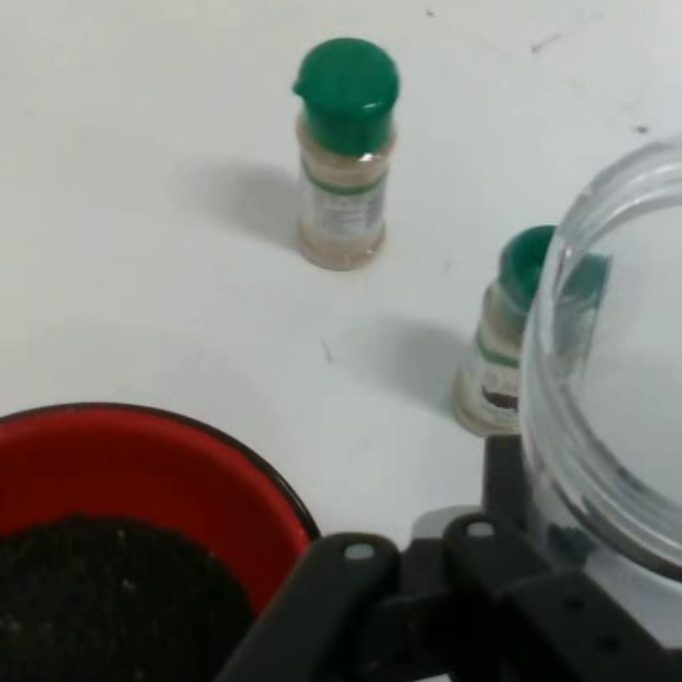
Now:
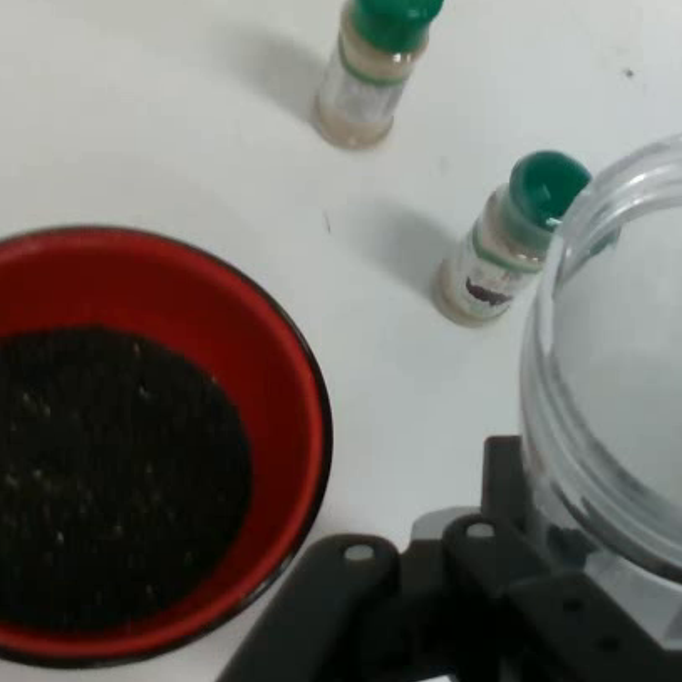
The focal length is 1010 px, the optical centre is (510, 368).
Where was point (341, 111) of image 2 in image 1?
[322, 230]
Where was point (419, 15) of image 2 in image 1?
[376, 107]
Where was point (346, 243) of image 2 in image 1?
[351, 371]
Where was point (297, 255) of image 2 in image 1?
[298, 394]
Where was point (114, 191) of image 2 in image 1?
[92, 363]
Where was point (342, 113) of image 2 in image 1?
[324, 232]
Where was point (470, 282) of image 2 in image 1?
[486, 390]
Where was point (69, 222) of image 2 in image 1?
[45, 405]
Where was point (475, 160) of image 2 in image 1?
[483, 254]
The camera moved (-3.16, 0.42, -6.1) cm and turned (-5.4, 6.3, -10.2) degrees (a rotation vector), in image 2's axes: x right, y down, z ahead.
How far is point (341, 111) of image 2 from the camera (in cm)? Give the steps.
Match in image 1: (322, 230)
Lens distortion: small
Without the rotation = (322, 230) rotated by (5.4, -6.3, 10.2) degrees = (238, 84)
Shift in x = 238 - 341 = -103 px
Pixels from centre = 238 - 510 = -272 px
Depth = (focal length · move right - pixels from centre · move ahead) / shift = (1010 · (-3.16) - (-272) · (-6.1)) / (-103) = (-3191.6 - 1659.2) / (-103) = -4850.8 / (-103) = 47.1 cm
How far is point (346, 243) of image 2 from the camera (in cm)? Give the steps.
Match in image 1: (351, 371)
Lens distortion: small
Without the rotation = (351, 371) rotated by (5.4, -6.3, 10.2) degrees = (245, 236)
Shift in x = 245 - 346 = -101 px
Pixels from centre = 245 - 510 = -265 px
Depth = (focal length · move right - pixels from centre · move ahead) / shift = (1010 · (-3.16) - (-265) · (-6.1)) / (-101) = (-3191.6 - 1616.5) / (-101) = -4808.1 / (-101) = 47.6 cm
